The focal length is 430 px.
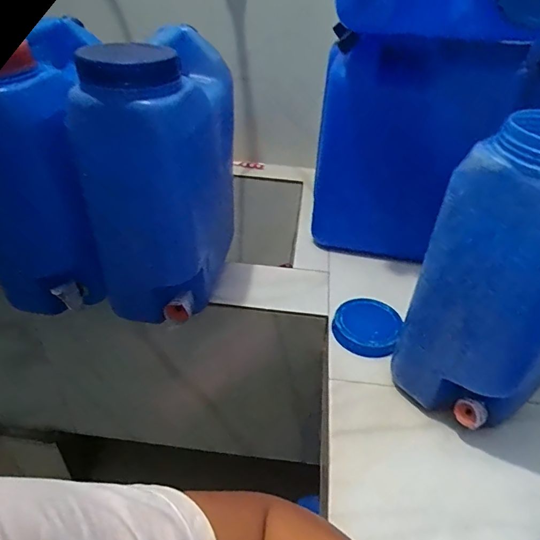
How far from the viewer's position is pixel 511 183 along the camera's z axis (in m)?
0.410

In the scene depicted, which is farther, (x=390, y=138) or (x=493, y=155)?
(x=390, y=138)

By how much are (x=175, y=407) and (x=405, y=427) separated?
1.896ft

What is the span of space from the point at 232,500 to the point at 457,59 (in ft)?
2.404

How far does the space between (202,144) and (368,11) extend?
1.055 feet

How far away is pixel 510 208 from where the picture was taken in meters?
0.417

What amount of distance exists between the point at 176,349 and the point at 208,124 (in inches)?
17.45

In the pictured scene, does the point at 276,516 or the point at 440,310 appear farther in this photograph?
the point at 440,310

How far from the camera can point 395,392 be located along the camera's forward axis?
66.9cm

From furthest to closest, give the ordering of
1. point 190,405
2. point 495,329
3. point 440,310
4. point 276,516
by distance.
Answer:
point 190,405 > point 440,310 > point 495,329 > point 276,516

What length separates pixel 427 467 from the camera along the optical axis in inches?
22.45

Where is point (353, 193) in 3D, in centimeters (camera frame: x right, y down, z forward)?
(17.9, -16.6, 92.6)

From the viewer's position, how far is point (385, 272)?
0.887 metres

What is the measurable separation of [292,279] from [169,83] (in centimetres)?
44.6

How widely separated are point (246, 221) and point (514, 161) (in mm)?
983

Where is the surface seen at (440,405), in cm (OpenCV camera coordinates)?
(24.3, 19.3, 61.1)

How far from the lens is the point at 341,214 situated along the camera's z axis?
0.934m

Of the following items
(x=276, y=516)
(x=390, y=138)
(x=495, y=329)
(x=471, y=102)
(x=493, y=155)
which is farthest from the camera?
(x=390, y=138)

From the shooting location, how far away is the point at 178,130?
54.6 cm

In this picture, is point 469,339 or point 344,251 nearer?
point 469,339

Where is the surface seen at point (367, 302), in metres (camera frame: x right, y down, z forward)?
(0.176, 0.058, 0.774)

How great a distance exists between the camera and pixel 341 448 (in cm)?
59.4

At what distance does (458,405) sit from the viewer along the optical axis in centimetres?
58.8
